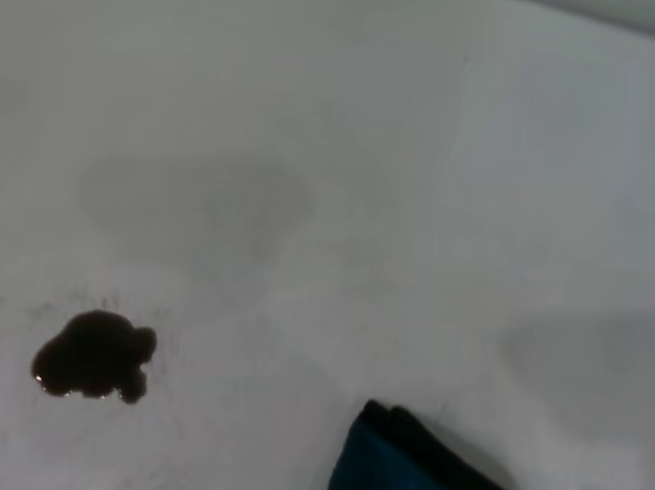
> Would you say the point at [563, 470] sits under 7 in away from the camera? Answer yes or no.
no
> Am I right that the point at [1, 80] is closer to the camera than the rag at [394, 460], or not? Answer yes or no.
no
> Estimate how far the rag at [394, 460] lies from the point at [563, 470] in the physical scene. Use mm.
~74 mm
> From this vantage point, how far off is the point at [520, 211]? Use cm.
~32.3 cm
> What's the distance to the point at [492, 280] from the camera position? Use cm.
~30.9 cm
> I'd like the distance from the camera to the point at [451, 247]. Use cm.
~31.5 cm
